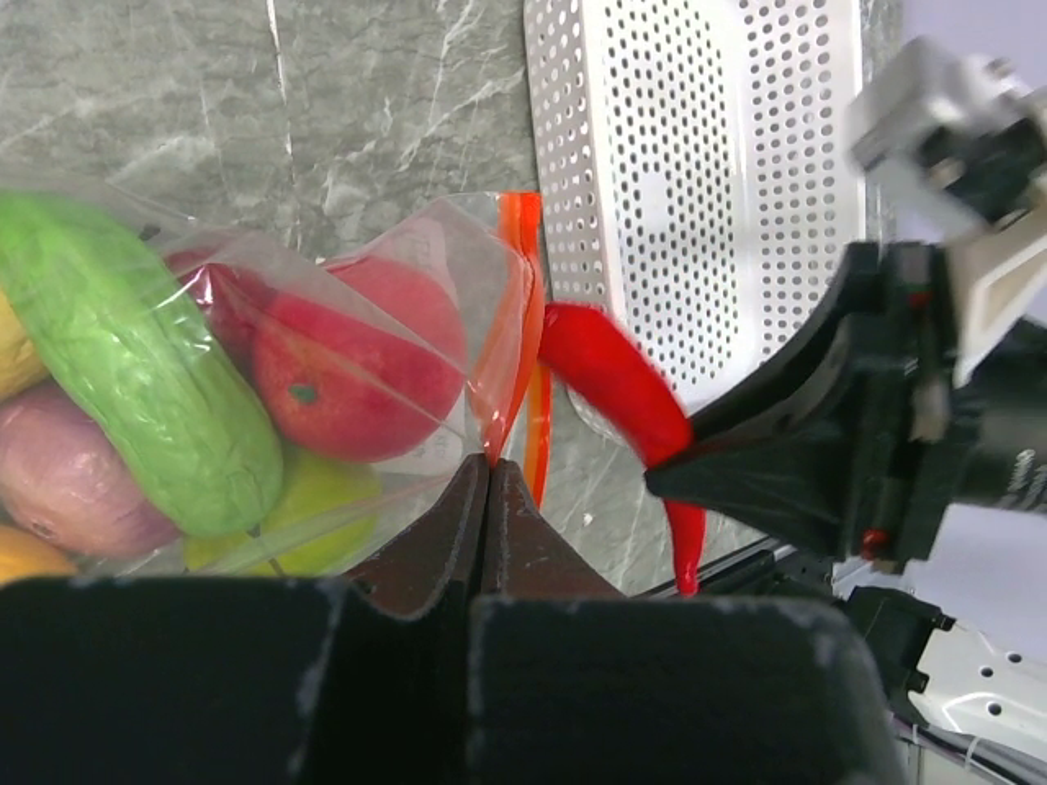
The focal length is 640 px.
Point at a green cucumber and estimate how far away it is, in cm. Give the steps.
Location: (125, 342)
Endpoints: (74, 398), (196, 308)
Apparent span = sqrt((196 - 74)^2 + (398 - 308)^2) = 152 px
Actual span: about 4.7 cm
Distance from the camera = focal length * actual span / apparent span = 640 * 4.7 / 152 = 19.8 cm
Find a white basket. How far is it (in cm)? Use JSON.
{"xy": [704, 192], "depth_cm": 46.7}
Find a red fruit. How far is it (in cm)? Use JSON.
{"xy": [350, 391], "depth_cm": 21.5}
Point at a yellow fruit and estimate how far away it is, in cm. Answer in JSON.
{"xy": [321, 486], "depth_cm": 23.7}
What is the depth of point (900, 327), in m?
0.175
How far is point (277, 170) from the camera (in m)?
0.307
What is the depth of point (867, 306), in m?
0.201
